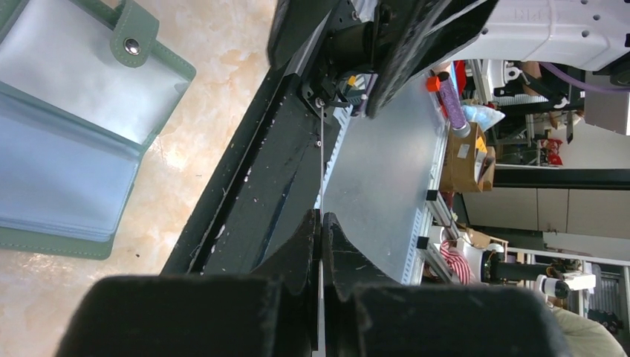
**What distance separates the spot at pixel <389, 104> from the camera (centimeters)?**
61.4 cm

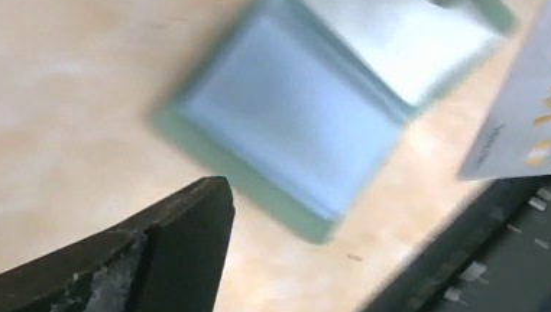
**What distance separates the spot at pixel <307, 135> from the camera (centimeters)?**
30.3 cm

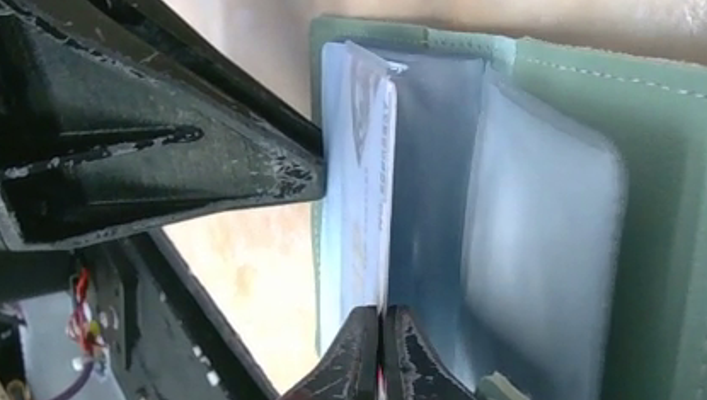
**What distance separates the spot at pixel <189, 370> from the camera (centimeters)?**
36.3 cm

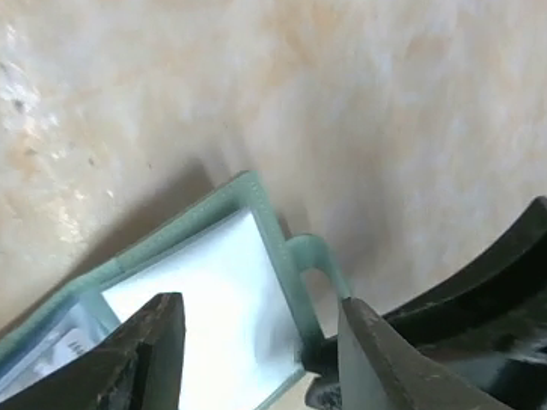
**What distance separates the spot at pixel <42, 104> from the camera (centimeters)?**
20.3 cm

